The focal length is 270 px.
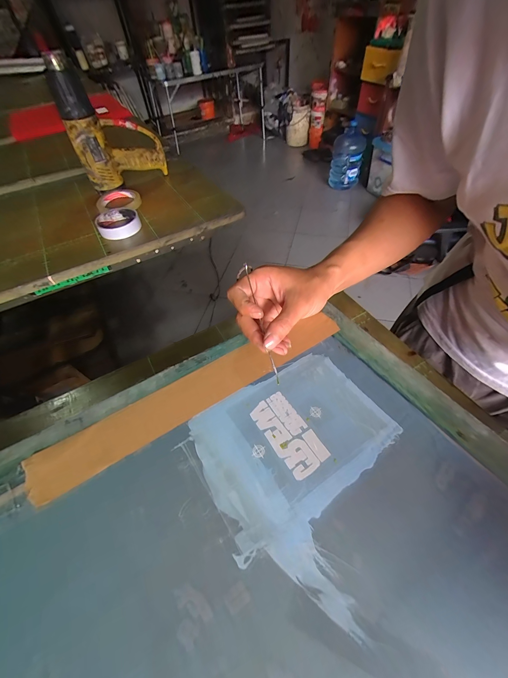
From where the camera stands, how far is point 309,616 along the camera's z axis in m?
0.179

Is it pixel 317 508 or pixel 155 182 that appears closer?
pixel 317 508

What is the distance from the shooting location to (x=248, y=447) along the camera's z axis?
25.1 centimetres

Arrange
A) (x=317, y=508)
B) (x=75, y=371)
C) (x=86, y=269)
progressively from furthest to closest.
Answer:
1. (x=75, y=371)
2. (x=86, y=269)
3. (x=317, y=508)

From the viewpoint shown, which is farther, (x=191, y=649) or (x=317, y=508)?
(x=317, y=508)

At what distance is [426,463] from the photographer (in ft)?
0.799

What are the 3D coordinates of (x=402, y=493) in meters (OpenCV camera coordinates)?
(0.123, 0.129, 0.228)

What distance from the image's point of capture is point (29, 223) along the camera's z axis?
0.578m

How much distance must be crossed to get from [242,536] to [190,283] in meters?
1.709

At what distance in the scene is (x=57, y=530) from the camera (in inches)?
8.21

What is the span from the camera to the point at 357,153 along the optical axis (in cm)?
231.5

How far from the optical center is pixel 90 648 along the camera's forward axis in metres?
0.170

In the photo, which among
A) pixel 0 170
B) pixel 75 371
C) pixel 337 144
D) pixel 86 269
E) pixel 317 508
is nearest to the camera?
pixel 317 508

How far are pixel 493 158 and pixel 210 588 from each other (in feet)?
1.237

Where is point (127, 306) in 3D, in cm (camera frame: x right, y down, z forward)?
(-80.8, -20.4, 174.4)

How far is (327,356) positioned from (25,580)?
1.030 ft

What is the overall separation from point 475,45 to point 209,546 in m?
0.397

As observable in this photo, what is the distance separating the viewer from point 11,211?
1.947ft

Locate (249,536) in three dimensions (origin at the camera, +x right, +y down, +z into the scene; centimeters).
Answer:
(-0.3, 15.0, 20.8)

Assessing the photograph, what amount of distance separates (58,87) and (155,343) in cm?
110.2

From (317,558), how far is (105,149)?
2.561 feet

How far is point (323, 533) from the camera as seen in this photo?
209mm

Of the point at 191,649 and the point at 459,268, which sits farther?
the point at 459,268
